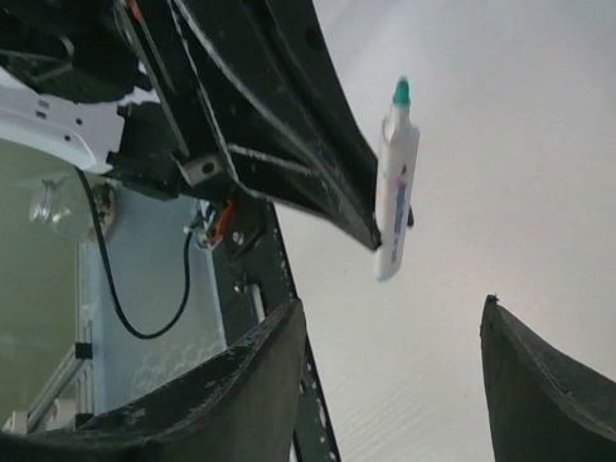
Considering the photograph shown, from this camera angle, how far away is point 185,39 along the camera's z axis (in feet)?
0.68

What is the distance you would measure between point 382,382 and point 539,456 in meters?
0.34

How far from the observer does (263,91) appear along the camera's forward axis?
0.20 meters

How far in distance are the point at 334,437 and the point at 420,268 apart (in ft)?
0.53

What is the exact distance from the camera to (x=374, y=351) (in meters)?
0.42

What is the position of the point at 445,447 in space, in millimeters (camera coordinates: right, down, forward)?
(92, 146, 350)

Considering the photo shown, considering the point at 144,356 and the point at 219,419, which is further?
the point at 144,356

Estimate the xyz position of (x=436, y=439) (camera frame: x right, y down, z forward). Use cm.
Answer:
(8.8, 14.3, 35.8)

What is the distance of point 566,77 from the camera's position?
335mm

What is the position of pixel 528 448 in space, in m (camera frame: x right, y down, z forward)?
(0.039, 0.039, 0.091)

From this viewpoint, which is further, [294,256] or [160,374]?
[160,374]

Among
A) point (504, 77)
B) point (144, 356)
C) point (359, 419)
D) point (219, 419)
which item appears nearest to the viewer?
point (219, 419)

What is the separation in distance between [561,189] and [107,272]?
740 mm

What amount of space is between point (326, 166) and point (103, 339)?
2.621ft

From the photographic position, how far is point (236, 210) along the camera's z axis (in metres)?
0.64

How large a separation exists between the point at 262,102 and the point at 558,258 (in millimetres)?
210

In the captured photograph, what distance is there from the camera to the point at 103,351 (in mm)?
898

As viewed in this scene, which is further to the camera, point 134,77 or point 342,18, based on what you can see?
point 342,18

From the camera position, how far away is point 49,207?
939mm

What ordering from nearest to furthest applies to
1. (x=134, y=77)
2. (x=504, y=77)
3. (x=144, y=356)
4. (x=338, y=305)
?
(x=134, y=77)
(x=504, y=77)
(x=338, y=305)
(x=144, y=356)

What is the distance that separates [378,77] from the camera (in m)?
0.50

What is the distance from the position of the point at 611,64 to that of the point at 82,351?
88.3 centimetres

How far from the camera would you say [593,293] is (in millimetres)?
290
